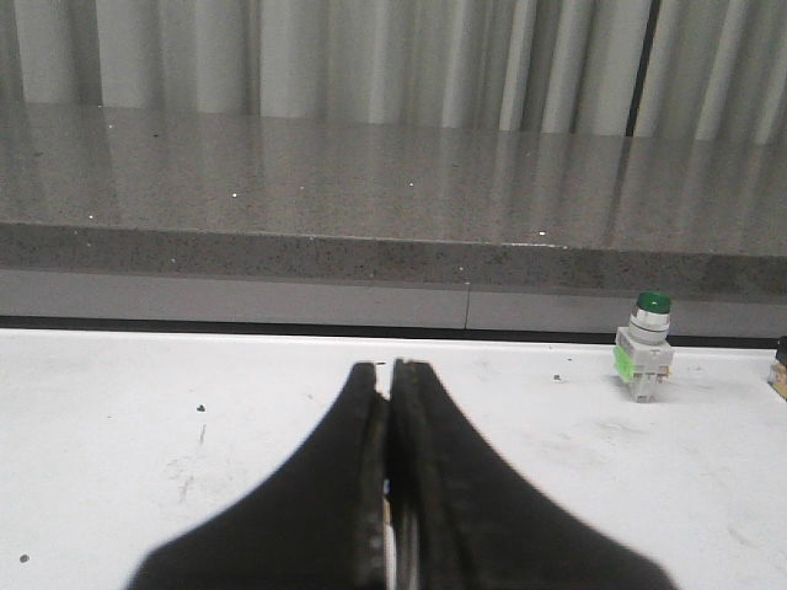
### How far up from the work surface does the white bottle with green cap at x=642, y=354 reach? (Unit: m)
0.082 m.

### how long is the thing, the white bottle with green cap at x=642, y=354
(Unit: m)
0.085 m.

